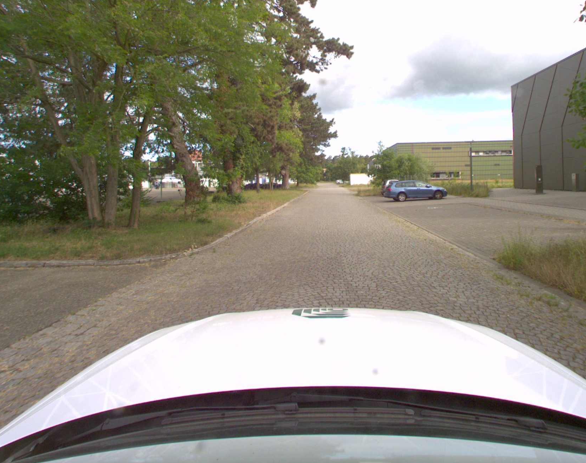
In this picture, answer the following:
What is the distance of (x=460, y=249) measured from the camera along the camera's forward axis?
7885mm

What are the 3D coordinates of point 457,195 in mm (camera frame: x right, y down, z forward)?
(13031, -2788, 26071)

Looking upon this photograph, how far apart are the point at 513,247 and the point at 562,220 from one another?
6.95 metres

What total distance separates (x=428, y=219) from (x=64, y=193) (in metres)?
12.9

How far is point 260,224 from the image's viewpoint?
13.6 meters

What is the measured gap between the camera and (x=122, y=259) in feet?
24.2

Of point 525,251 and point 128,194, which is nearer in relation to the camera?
point 525,251

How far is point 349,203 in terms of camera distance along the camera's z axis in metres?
22.5

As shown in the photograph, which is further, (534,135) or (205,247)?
(534,135)

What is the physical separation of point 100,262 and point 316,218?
842 centimetres

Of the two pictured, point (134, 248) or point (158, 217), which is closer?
point (134, 248)

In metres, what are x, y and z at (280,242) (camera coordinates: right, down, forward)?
(-0.29, 0.24, 8.95)

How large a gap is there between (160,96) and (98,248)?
373cm

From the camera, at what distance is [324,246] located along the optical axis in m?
8.16

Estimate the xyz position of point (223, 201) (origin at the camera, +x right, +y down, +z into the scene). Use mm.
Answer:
(-3694, -1636, 18660)

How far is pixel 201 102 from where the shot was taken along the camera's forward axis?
824 cm

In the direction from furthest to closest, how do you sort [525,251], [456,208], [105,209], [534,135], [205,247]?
[534,135] > [456,208] > [105,209] > [205,247] > [525,251]

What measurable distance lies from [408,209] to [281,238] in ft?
35.6

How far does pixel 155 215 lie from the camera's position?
14.6m

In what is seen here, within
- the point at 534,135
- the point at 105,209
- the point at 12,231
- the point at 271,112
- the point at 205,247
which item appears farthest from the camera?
the point at 534,135

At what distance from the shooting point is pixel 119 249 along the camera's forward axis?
311 inches

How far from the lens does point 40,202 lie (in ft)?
37.7

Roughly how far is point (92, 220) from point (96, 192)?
2.58ft
